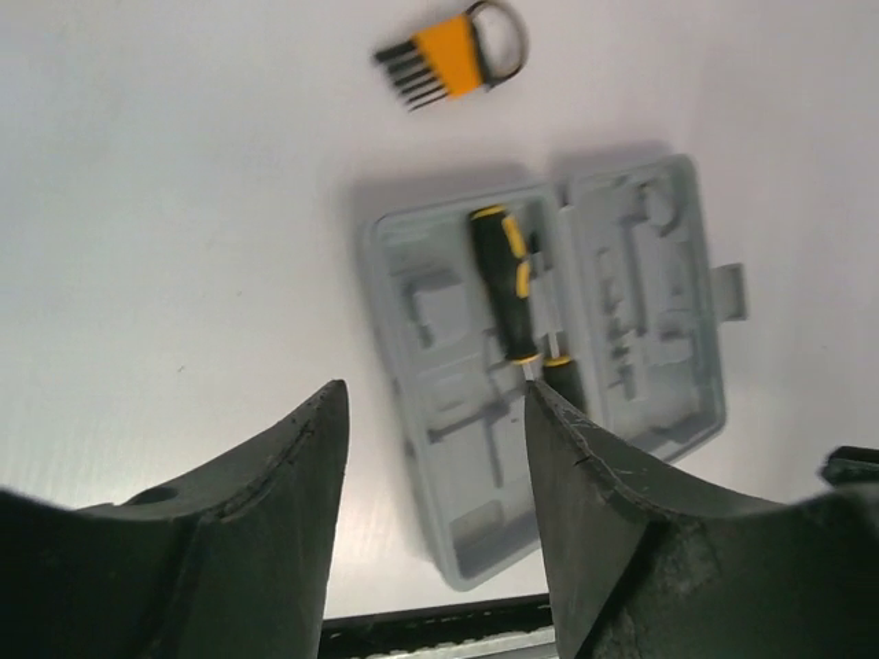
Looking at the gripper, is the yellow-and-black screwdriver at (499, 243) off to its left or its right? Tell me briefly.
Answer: Right, no doubt.
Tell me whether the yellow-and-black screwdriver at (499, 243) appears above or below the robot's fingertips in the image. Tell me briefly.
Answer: The yellow-and-black screwdriver at (499, 243) appears above the robot's fingertips in the image.
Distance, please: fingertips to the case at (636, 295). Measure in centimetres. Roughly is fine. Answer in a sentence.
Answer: I'd put it at 24 cm.
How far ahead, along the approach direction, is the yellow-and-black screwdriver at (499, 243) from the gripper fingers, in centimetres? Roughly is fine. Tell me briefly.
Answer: Approx. 13 cm.
